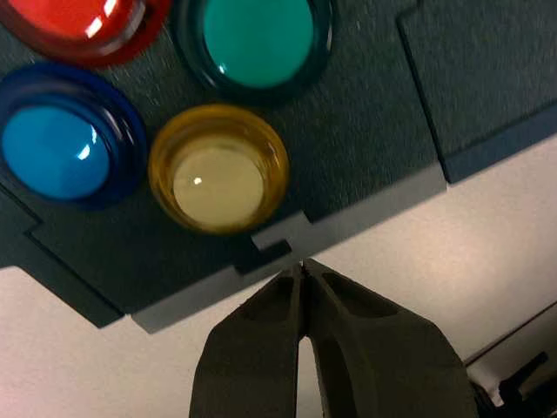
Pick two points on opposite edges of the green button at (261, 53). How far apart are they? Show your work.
True size ≈ 3.2 cm
Edges: (177, 53), (329, 53)
Apparent size = 329 − 177 = 152 px
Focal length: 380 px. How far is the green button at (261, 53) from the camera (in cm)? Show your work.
Distance from the camera = focal length × true size ÷ apparent size = 380 × 3.2 ÷ 152 = 8.0 cm
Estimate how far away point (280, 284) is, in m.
0.113
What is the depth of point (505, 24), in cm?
8.5
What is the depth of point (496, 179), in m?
0.212
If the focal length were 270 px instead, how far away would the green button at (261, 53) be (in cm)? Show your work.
Distance from the camera = focal length × true size ÷ apparent size = 270 × 3.2 ÷ 152 = 5.7 cm
